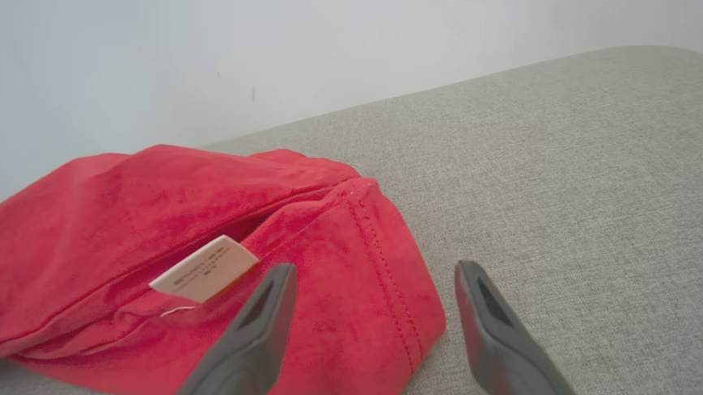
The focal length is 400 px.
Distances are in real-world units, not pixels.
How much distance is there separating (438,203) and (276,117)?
1.457 ft

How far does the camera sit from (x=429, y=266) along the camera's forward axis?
7.33 inches

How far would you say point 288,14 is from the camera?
565mm

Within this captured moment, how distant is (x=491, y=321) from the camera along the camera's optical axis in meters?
0.083

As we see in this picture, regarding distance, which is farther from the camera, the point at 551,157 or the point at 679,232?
the point at 551,157

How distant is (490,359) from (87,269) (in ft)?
0.576

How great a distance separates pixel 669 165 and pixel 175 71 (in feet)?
1.928

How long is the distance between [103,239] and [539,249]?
198mm

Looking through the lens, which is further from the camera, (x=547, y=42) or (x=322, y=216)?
(x=547, y=42)

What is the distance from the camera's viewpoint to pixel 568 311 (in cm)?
14.7

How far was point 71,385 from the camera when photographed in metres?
0.185

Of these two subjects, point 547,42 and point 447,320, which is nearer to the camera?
point 447,320

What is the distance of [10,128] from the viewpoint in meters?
0.628

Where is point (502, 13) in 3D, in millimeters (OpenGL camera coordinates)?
(206, 247, -558)

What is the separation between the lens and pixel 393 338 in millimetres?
145

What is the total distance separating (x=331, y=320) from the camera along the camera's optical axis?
151 mm

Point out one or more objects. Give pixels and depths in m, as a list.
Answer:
- garment (74, 249): 0.183 m
- white label (203, 270): 0.152 m

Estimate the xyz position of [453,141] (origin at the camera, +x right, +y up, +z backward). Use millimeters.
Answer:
(73, 39, -284)
